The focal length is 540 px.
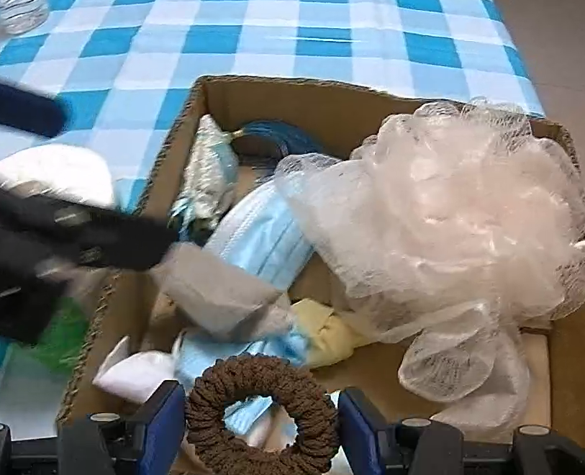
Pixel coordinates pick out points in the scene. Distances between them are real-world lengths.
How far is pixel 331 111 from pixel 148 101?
189mm

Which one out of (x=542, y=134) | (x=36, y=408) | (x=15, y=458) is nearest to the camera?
(x=15, y=458)

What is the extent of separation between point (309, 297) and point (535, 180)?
0.14 metres

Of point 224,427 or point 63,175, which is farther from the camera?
point 63,175

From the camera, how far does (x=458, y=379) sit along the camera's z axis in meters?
0.23

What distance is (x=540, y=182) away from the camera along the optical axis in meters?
0.24

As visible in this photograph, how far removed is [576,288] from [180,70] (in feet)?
1.28

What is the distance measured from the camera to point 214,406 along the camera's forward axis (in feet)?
0.46

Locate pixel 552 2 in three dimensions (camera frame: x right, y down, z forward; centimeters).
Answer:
(124.1, -113.1, 216.4)

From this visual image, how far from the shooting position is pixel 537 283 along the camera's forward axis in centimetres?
22.3

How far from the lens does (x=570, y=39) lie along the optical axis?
6.426 feet

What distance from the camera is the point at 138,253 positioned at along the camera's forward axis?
6.00 inches

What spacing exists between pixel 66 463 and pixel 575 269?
23.4 centimetres

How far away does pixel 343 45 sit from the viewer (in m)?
0.51

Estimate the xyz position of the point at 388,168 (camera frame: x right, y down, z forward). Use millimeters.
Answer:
(44, -32, 243)

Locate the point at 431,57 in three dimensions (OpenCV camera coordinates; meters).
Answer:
(0.138, -0.178, 0.499)

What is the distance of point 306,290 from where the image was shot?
12.08 inches

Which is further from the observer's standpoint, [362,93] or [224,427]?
[362,93]

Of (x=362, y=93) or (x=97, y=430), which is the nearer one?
(x=97, y=430)

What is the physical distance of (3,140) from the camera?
0.43 m

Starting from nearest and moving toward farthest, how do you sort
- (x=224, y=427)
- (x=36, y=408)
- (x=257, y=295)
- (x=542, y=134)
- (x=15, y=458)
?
(x=15, y=458)
(x=224, y=427)
(x=257, y=295)
(x=36, y=408)
(x=542, y=134)

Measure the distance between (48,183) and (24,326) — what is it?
176 millimetres

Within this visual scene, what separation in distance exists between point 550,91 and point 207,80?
173.8 cm
